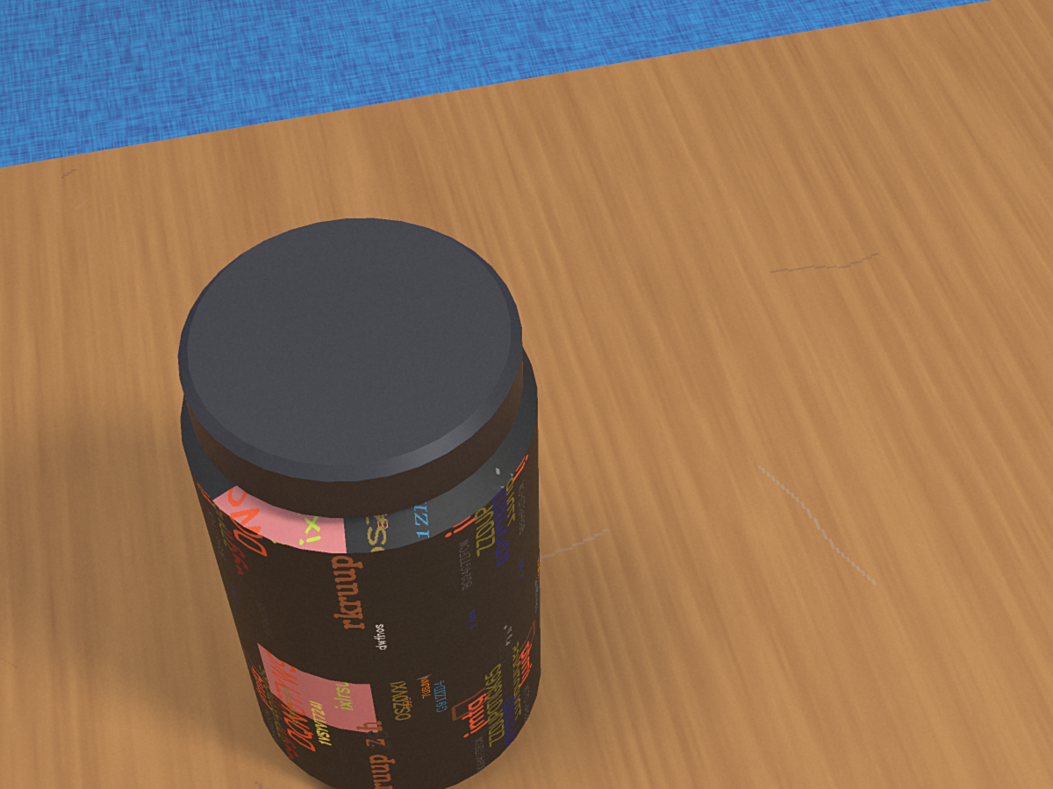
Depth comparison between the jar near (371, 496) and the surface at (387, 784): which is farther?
surface at (387, 784)
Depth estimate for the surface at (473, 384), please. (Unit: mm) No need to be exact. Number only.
291
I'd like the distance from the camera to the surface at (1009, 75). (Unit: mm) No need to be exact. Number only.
528
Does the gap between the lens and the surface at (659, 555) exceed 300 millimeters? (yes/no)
Yes
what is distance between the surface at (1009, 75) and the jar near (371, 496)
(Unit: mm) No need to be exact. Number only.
324
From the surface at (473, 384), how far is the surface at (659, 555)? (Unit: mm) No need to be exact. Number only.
141
